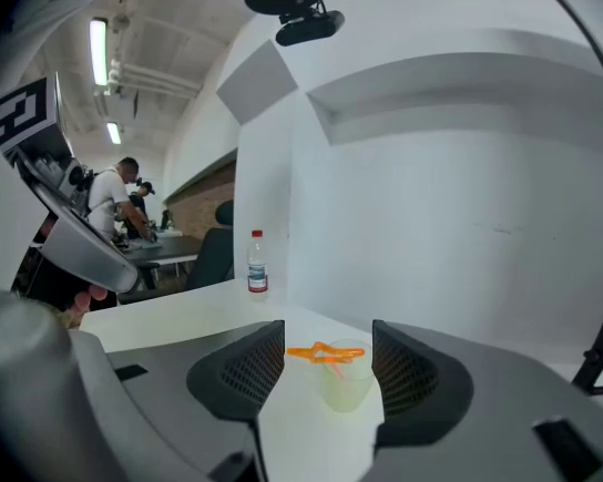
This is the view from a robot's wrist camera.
point [215, 152] vs point [330, 170] nearer	point [330, 170]
lens-to-point [318, 88] distance (cm)	41.0
larger camera distance point [421, 253] or point [337, 228]	point [337, 228]
distance from camera to point [295, 222] (cm)	50.0
point [295, 222] → point [337, 228] length (cm)	16.2
viewer distance to point [204, 231] (cm)	156.7
estimated 3D distance, point [421, 253] to point [318, 88] (cm)	59.1
Euclidean point [215, 152]–point [330, 170] (cm)	88.3
